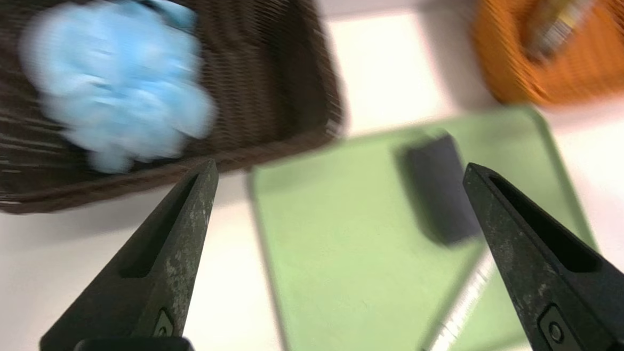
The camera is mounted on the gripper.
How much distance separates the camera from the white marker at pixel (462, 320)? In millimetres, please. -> Approx. 376 millimetres
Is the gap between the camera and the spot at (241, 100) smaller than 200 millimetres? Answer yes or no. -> No
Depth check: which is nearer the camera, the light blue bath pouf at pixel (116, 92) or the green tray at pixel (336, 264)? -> The light blue bath pouf
